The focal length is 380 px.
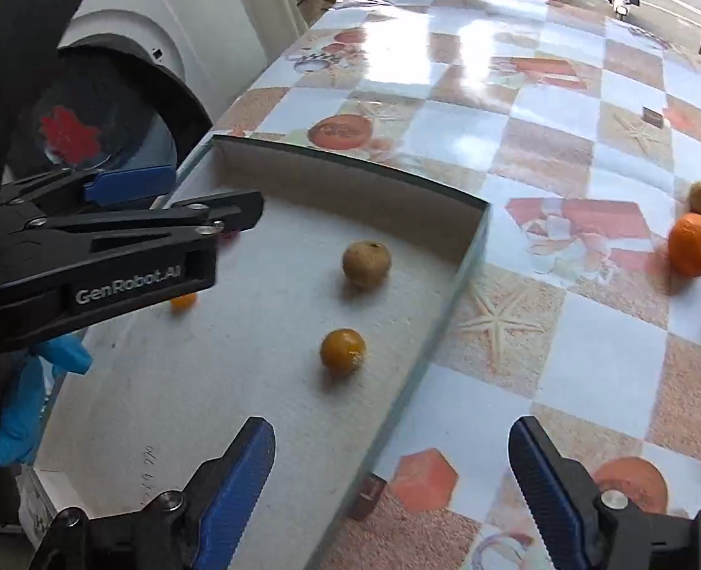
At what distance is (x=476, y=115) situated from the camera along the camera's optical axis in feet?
0.83

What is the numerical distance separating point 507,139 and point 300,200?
14.9cm

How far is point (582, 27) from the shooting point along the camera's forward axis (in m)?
0.28

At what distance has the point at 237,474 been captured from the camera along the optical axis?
0.270 ft

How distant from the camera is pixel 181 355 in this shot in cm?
22.0

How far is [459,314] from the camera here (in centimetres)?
19.2

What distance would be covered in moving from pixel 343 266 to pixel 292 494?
0.392ft

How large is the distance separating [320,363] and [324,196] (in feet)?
0.36

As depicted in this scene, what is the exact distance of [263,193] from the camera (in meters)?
0.26

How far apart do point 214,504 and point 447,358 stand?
5.48 inches

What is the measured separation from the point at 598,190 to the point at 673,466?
0.565 feet

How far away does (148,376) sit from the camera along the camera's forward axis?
22.0 cm

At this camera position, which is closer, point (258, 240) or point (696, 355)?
point (696, 355)

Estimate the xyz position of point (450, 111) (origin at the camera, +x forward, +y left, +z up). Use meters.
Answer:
(0.262, -0.072, 0.134)

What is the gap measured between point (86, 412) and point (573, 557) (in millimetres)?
302

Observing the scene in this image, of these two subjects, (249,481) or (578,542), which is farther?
(249,481)

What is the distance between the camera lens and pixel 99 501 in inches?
7.51

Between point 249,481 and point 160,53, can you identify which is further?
point 160,53

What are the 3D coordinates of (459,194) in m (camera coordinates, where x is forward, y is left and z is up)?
(0.185, -0.054, 0.047)

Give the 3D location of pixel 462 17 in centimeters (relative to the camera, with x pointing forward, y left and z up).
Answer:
(33.0, -11.1, 29.6)

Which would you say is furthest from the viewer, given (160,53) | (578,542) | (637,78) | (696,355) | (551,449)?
(160,53)

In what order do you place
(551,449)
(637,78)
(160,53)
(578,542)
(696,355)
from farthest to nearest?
(160,53), (637,78), (696,355), (551,449), (578,542)

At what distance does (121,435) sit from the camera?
207 mm
